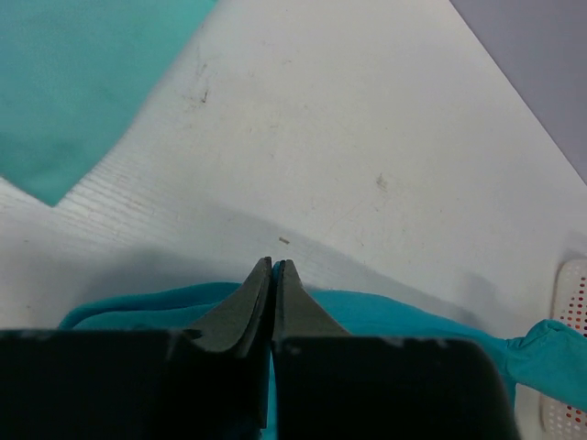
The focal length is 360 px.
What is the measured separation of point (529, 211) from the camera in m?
0.56

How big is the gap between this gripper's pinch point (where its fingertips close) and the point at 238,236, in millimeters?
127

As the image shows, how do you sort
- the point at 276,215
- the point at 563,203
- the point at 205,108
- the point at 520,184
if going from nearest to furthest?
1. the point at 205,108
2. the point at 276,215
3. the point at 520,184
4. the point at 563,203

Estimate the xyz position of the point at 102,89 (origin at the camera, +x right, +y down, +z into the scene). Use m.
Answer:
(-0.104, -0.074, 0.197)

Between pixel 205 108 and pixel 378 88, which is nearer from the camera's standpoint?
pixel 205 108

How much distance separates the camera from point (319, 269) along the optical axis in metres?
0.32

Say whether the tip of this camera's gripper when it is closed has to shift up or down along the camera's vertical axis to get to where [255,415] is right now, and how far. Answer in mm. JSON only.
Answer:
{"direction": "down", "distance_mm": 21}

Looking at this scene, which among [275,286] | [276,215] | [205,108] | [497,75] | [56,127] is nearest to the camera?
[275,286]

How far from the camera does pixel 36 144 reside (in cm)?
18.3

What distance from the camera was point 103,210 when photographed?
0.22m

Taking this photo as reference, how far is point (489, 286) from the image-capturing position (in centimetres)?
49.0

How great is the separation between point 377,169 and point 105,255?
25.4cm

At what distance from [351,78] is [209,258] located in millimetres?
214

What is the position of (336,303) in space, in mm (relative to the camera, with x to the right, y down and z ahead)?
(38, 69, 310)

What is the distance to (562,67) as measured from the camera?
46.9 cm

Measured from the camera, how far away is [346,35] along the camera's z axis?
33.3cm

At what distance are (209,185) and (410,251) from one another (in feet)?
0.78

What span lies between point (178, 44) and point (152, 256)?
13.4 centimetres

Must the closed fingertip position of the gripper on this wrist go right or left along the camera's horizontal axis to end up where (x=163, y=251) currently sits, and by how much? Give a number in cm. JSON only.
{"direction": "left", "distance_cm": 8.0}

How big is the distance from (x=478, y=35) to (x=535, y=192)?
0.27 m

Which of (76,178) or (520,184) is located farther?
(520,184)

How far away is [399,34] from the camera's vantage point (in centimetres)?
37.8

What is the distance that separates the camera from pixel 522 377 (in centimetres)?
35.1

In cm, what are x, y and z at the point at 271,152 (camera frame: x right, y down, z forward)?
(-1.6, -5.7, 28.7)

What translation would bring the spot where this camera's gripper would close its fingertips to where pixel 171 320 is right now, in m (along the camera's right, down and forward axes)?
(-0.063, 0.037, 0.052)

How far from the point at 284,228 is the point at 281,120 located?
88 mm
